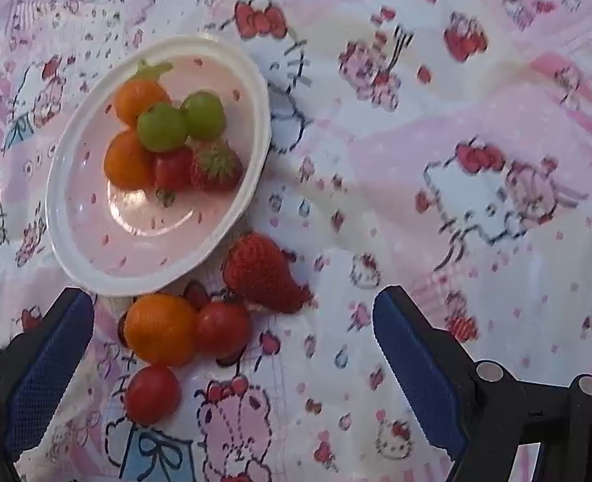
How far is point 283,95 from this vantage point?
240mm

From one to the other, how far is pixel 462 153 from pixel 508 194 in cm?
3.0

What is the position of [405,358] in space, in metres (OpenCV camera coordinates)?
(0.029, 0.031, 0.098)

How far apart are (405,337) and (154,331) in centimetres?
14.6

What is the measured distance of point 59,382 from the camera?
83 mm

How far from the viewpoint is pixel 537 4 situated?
16.5cm

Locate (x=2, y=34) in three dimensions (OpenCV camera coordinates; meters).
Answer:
(-0.402, -0.279, 0.378)

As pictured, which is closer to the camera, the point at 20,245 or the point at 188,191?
the point at 188,191

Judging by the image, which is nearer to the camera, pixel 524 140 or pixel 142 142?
pixel 524 140

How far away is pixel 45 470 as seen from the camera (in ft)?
0.650

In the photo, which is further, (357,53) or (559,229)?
(357,53)

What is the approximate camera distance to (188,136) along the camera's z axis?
248 millimetres

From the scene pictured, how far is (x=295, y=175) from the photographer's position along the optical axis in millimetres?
214

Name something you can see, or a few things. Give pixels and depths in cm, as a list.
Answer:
- plate (70, 221): 27.2 cm
- pink Hello Kitty cloth (473, 80): 18.7 cm

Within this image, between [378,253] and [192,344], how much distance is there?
0.354 feet

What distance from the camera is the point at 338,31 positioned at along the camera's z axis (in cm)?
22.1

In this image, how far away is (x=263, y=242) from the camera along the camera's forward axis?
199 mm

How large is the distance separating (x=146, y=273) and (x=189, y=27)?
19.5 cm
